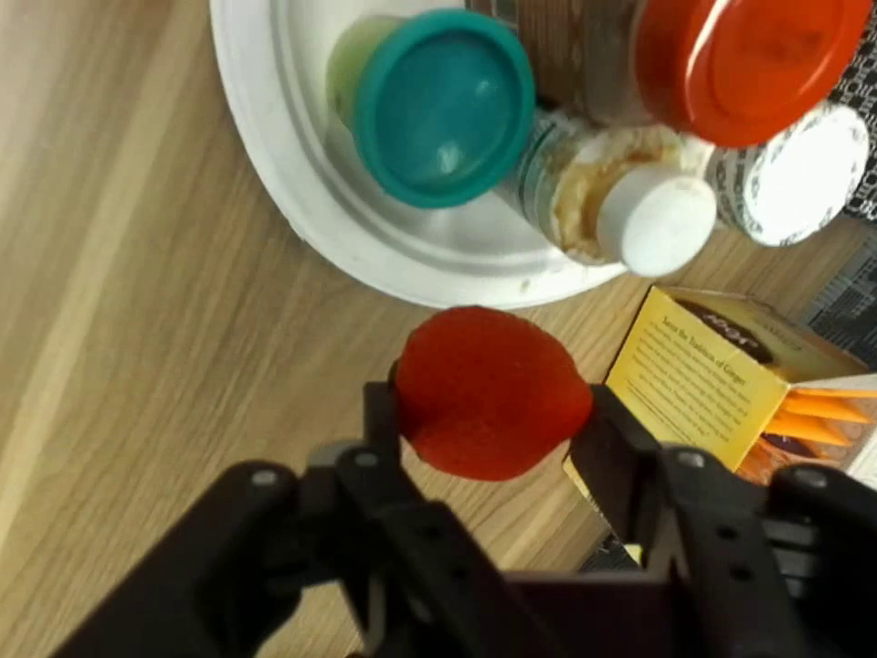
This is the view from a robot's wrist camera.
[request] How wide is the white cap at (x=658, y=211), for grasping purposes, in millimeters? Just the number.
[reply] 29
[request] Which one is more in the foreground, the white plate or the white cap at (x=658, y=211)?
[reply] white cap
